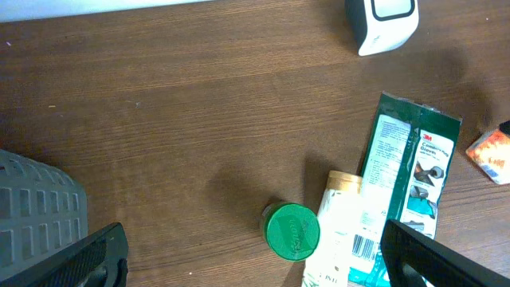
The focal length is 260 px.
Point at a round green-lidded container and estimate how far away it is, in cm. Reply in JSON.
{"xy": [289, 223], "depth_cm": 30.9}
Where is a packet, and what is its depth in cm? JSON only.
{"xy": [415, 131], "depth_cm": 42.1}
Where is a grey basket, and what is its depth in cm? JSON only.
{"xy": [43, 198], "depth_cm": 25.8}
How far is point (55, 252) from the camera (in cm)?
26.3
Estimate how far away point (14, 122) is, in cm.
38.2
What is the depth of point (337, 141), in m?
0.421
